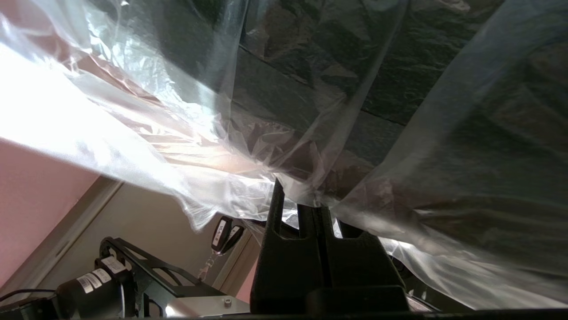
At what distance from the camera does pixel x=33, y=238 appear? 52.8 cm
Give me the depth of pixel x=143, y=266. 45.3 cm
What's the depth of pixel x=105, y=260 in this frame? 48.3 cm
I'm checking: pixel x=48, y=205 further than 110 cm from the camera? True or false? false
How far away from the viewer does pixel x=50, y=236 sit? 54.3 cm
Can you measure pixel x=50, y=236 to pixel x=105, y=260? 15.6 cm
